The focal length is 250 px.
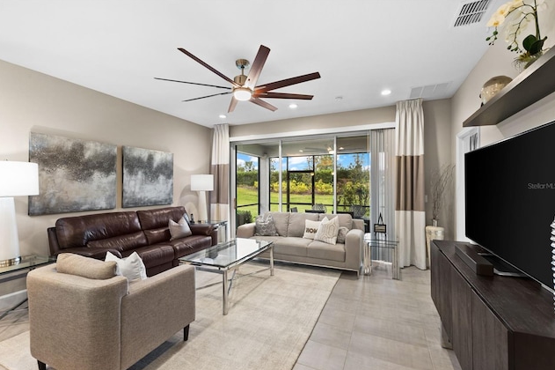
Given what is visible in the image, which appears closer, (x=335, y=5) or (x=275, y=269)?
(x=335, y=5)

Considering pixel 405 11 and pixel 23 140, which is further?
pixel 23 140

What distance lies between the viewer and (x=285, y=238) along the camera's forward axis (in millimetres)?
4450

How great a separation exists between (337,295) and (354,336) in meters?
0.86

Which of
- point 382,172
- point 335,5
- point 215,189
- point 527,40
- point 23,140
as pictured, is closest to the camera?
point 527,40

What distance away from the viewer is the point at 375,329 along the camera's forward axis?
2388 mm

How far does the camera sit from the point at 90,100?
3732mm

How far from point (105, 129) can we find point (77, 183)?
949 millimetres

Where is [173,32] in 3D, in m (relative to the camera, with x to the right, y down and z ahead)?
(-1.00, -1.47, 2.40)

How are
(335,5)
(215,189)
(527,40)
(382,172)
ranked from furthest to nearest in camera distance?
1. (215,189)
2. (382,172)
3. (335,5)
4. (527,40)

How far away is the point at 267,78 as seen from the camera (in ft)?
11.1

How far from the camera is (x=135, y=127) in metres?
4.42

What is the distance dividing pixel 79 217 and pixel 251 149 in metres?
3.68

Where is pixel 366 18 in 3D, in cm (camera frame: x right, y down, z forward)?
(78, -147, 219)

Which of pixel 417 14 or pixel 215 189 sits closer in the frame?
pixel 417 14

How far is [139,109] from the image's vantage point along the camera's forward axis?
14.7 feet

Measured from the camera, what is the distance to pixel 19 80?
9.90 feet

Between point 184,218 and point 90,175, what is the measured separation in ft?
5.41

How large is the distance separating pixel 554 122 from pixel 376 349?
1.98 metres

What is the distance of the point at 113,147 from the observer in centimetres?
399

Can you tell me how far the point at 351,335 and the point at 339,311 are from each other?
0.44 metres

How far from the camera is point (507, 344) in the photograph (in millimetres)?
937

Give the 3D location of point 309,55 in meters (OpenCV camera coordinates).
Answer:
(0.36, -1.46, 2.79)
